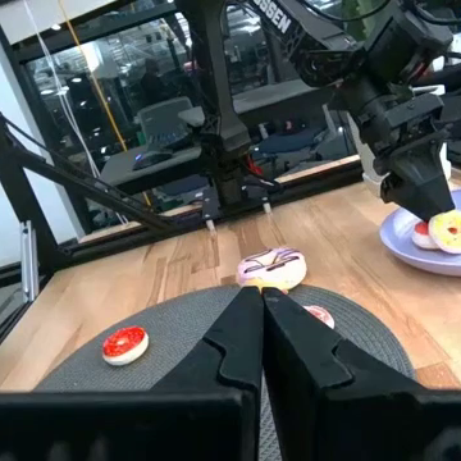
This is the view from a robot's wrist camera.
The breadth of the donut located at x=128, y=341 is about 4.9 centimeters.
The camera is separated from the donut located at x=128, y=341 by 43.3 centimeters.
